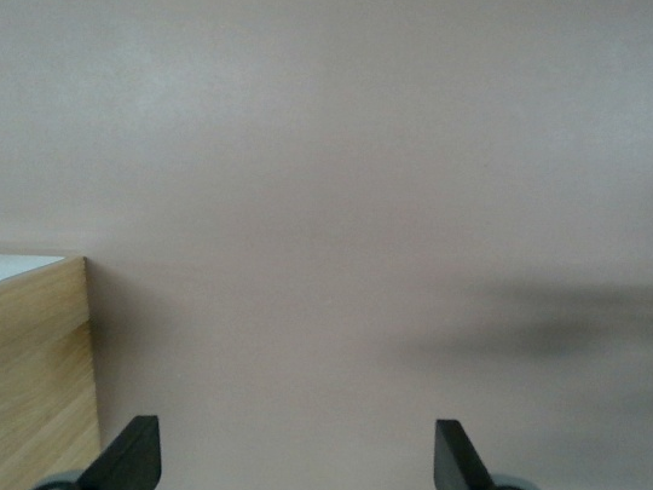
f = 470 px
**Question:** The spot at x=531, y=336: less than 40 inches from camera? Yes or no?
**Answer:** yes

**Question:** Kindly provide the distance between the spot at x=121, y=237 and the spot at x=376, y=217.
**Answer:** 11.0 inches

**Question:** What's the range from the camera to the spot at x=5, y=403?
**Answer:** 16.0 inches

